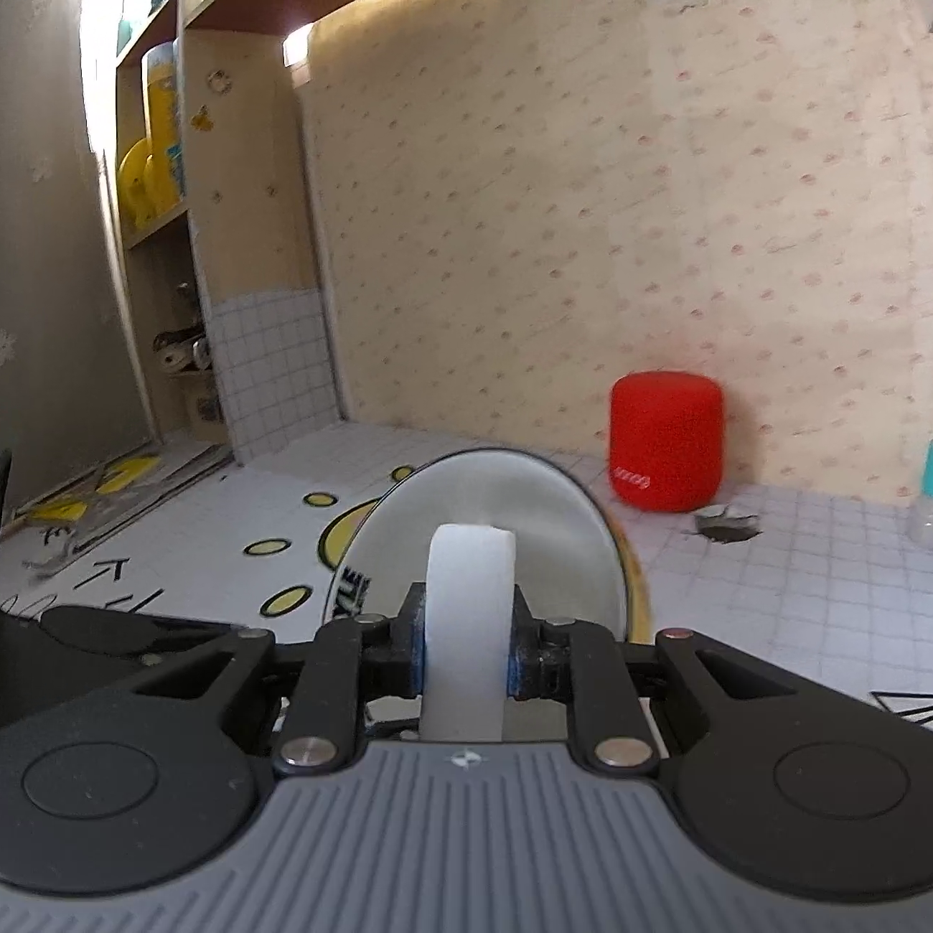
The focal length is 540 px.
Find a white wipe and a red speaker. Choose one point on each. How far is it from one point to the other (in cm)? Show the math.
White wipe: at (469, 558), depth ≈ 10.4 cm
Red speaker: at (664, 464), depth ≈ 30.3 cm
Gap across the image ≈ 11.7 cm
Depth gap = 30.3 − 10.4 = 19.9 cm
Straight-line distance = √(gap across the image² + depth gap²) = √(11.7² + 19.9²) = 23.1 cm
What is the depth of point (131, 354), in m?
0.537
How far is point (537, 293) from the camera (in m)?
0.381
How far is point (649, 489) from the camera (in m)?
0.311
